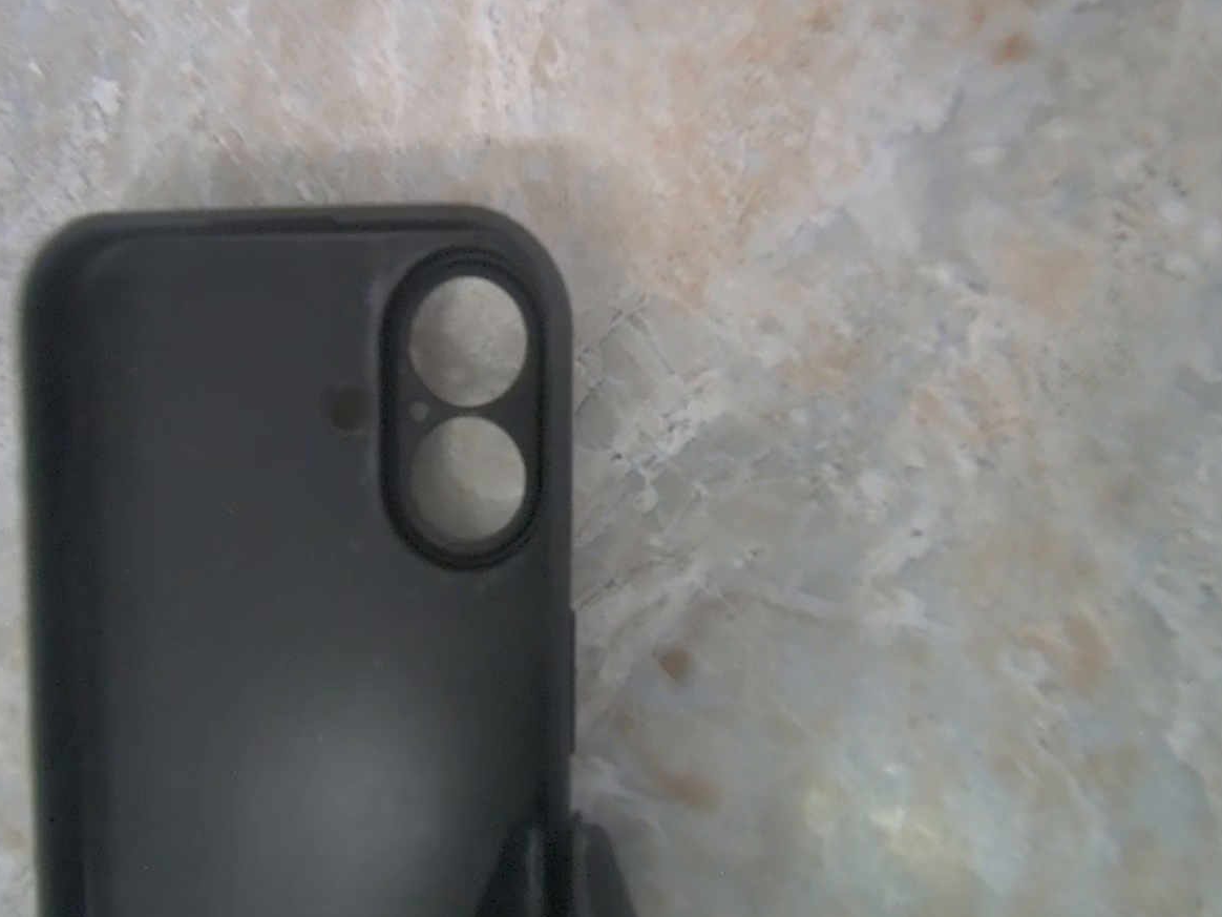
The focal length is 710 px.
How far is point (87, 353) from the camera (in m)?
0.108
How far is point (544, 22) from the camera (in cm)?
10.5
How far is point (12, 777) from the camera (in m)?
0.113
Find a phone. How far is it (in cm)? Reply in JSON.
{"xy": [303, 493], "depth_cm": 10.5}
